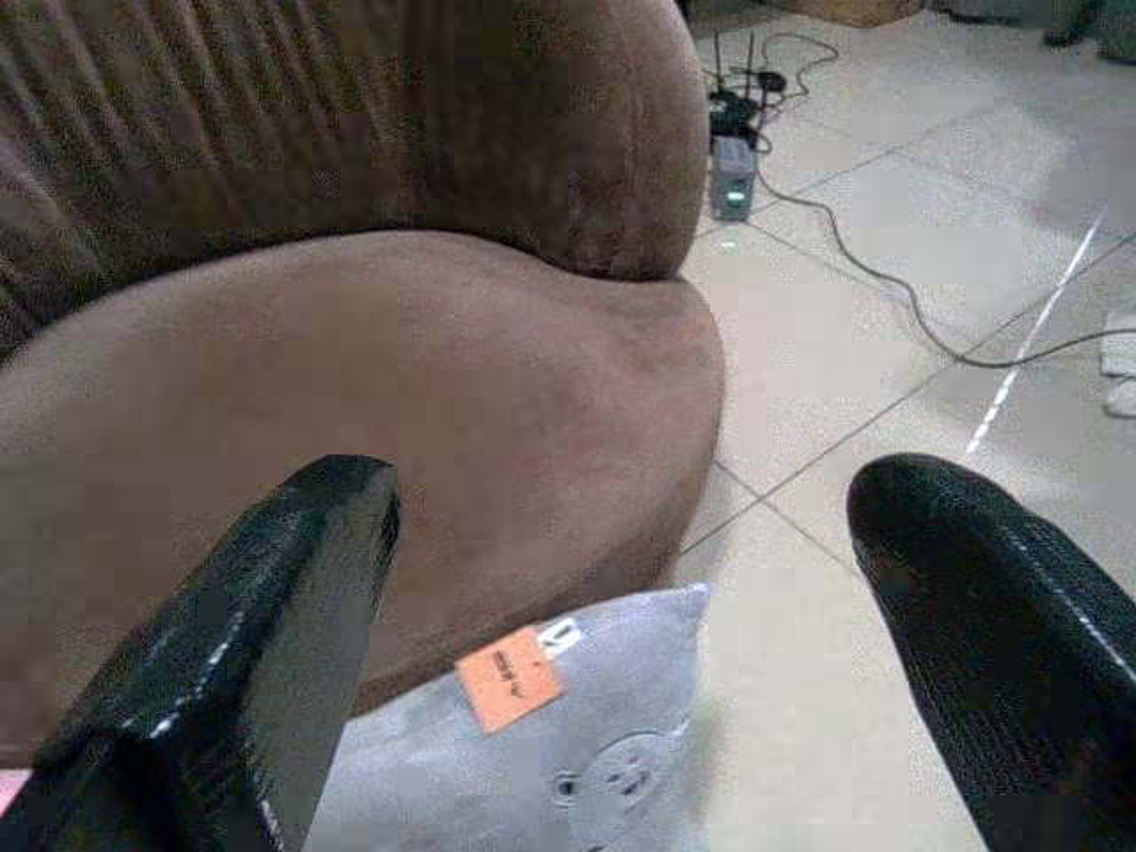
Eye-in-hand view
Question: How wide is the orange tag, so I know how far to open the claw?
Answer: 53 millimeters

Question: What depth does the camera see the orange tag at?
Answer: 432 millimeters

